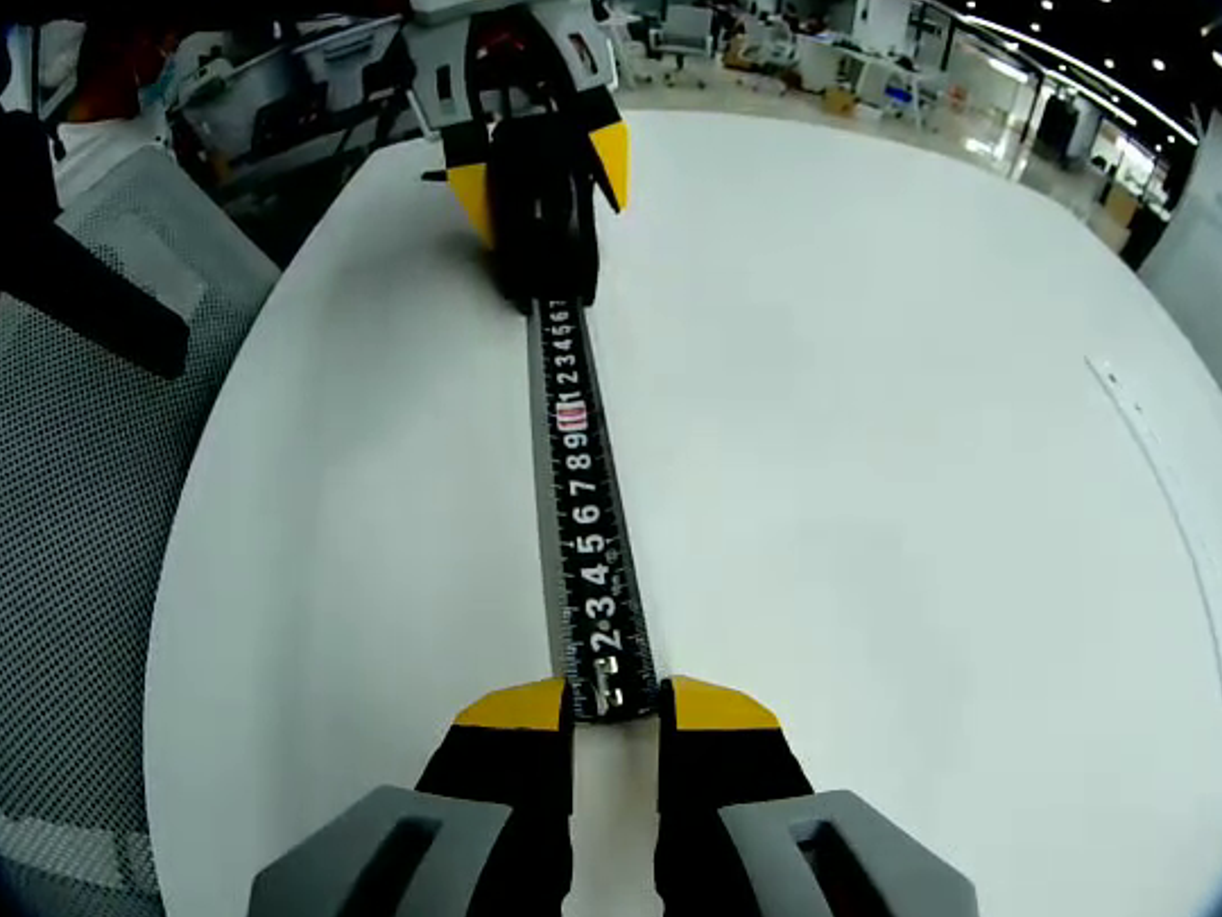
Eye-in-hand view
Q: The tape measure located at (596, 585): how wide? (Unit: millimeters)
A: 26mm or so.
